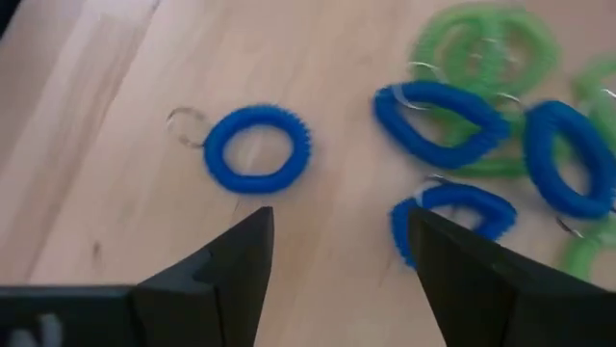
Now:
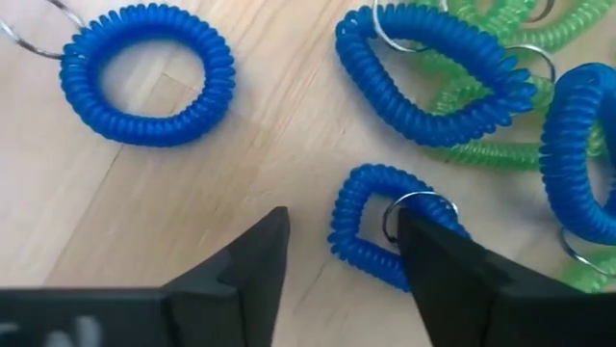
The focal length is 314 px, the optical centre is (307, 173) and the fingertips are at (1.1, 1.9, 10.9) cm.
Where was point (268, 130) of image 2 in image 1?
[336, 174]
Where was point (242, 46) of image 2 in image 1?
[312, 120]
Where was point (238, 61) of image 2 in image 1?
[311, 131]
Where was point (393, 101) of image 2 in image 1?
[418, 142]
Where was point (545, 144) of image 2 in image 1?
[528, 157]
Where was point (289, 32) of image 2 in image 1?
[341, 108]
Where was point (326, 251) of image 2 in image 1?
[390, 250]
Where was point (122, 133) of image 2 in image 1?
[240, 187]
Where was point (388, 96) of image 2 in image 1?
[414, 140]
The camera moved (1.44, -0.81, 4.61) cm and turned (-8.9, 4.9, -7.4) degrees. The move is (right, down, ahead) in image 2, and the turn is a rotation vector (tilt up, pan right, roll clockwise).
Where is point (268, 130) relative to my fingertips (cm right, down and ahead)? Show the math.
Match in image 1: (336, 174)
Lens distortion: small
Corrected for the turn = (336, 174) rotated by (8.9, -4.9, 7.4) degrees = (312, 127)
Shift in x = 312 - 268 = 44 px
Pixels from centre = 312 - 307 = 5 px
Depth = (focal length * move right - pixels from centre * move ahead) / shift = (314 * 1.44 - 5 * 4.61) / 44 = (452.16 - 23.05) / 44 = 429.11 / 44 = 9.8 cm
Right of the camera = (x - centre x) * depth / focal length = (268 - 307) * 9.8 / 314 = -1.2 cm
Down from the camera = (y - centre y) * depth / focal length = (130 - 173) * 9.8 / 314 = -1.3 cm
From the fingertips = (right, down, depth) - fingertips = (-1.2, -1.3, 9.8) - (1.1, 1.9, 10.9) = (-2.3, -3.2, -1.1) cm
Is that point where the fingertips would close? no
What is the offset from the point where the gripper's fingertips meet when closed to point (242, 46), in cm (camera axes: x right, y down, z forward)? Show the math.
Match in image 1: (312, 120)
Lens distortion: small
Corrected for the turn = (312, 120) rotated by (8.9, -4.9, 7.4) degrees = (295, 67)
Shift in x = 295 - 242 = 53 px
Pixels from centre = 295 - 307 = -12 px
Depth = (focal length * move right - pixels from centre * move ahead) / shift = (314 * 1.44 - (-12) * 4.61) / 53 = (452.16 - (-55.32)) / 53 = 507.48 / 53 = 9.6 cm
Right of the camera = (x - centre x) * depth / focal length = (242 - 307) * 9.6 / 314 = -2.0 cm
Down from the camera = (y - centre y) * depth / focal length = (46 - 173) * 9.6 / 314 = -3.9 cm
From the fingertips = (right, down, depth) - fingertips = (-2.0, -3.9, 9.6) - (1.1, 1.9, 10.9) = (-3.1, -5.8, -1.3) cm
Is that point where the fingertips would close? no
